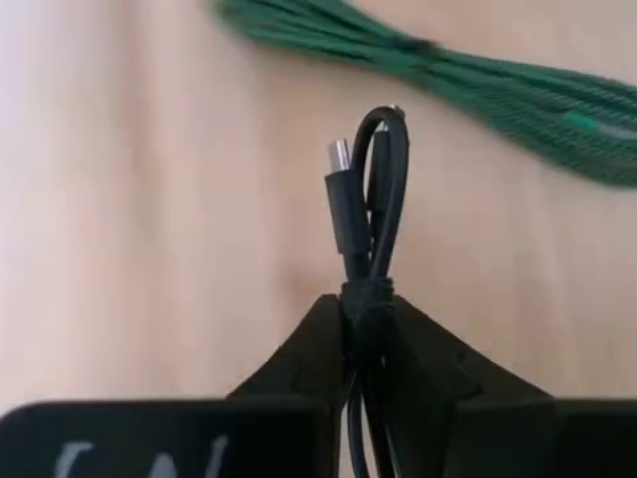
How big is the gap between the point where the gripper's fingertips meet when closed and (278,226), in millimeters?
53

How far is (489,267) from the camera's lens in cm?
13.4

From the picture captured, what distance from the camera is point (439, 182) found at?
0.140 meters

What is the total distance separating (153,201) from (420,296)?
3.99 inches

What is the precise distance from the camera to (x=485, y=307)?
0.133 m

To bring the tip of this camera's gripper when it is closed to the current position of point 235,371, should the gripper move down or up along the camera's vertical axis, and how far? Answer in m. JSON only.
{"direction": "down", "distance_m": 0.025}

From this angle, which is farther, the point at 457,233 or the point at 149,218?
the point at 149,218

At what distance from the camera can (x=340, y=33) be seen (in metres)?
0.140

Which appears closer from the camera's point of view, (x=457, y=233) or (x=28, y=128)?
(x=457, y=233)

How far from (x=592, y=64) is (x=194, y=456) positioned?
0.156m

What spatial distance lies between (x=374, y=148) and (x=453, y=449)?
67 millimetres

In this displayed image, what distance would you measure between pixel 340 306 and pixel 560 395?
0.081 meters

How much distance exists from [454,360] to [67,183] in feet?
0.525

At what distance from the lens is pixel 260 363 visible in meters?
0.146

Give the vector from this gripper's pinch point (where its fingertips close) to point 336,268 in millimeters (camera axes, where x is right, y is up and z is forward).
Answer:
(-6, 10, 34)

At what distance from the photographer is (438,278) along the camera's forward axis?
0.137m

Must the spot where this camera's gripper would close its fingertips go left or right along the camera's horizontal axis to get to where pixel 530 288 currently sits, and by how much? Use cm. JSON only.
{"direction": "right", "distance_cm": 5.4}

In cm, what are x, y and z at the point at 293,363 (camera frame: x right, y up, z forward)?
(-0.4, -2.0, 7.0)

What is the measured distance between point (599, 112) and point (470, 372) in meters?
0.106

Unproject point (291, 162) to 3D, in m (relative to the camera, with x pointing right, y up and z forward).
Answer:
(-0.009, 0.027, 0.150)

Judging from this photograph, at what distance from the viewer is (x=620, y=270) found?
0.416ft

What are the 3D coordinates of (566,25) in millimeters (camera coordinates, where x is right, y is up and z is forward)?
(80, 69, 136)

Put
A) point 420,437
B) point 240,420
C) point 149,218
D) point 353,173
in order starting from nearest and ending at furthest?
point 240,420 < point 420,437 < point 353,173 < point 149,218

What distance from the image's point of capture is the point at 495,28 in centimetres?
14.1

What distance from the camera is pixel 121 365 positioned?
15.6 centimetres

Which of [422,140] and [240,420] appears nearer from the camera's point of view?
[240,420]

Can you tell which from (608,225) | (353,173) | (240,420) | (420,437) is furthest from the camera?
(608,225)
